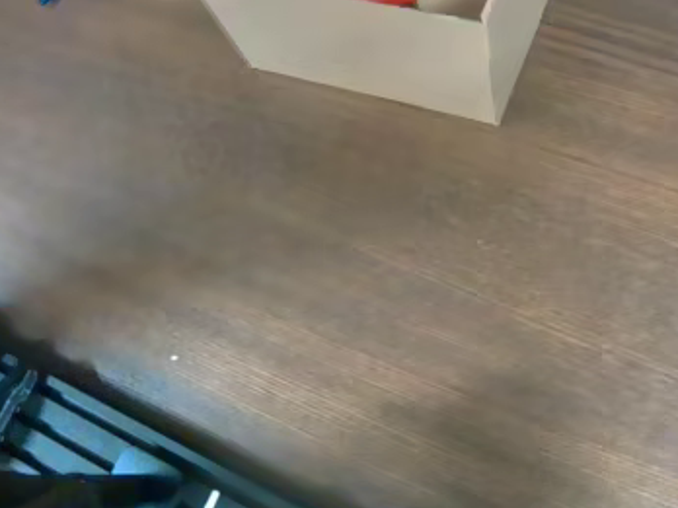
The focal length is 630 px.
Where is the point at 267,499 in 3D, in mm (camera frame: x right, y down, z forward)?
(-39, 138, 354)

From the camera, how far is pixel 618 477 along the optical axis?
1.029ft

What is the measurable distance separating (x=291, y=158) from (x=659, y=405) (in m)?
0.280

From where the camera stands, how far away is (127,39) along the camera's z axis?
528 mm

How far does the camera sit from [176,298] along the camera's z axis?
0.435 m

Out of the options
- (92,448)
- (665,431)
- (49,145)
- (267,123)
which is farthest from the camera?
(49,145)

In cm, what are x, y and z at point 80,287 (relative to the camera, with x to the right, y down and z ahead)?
(-17.8, 2.4, 46.2)

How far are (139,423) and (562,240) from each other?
27.9 cm

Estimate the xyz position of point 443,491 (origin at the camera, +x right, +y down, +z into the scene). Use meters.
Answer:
(0.058, 0.132, 0.340)

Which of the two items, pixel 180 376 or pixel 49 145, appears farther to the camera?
pixel 49 145

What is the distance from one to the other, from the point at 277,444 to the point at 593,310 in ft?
0.661

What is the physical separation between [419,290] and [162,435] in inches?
6.97

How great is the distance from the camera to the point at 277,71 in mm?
470

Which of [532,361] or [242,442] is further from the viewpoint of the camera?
[242,442]

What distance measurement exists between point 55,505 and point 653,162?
368 millimetres

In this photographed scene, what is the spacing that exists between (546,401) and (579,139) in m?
0.164

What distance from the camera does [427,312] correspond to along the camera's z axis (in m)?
0.377

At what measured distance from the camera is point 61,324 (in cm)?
45.8

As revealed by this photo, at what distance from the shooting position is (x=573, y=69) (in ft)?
1.312

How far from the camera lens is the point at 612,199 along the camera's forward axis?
363mm

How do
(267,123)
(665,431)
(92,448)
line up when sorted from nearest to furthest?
(665,431)
(92,448)
(267,123)

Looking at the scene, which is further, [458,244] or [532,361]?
[458,244]

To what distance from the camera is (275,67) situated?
0.465 m
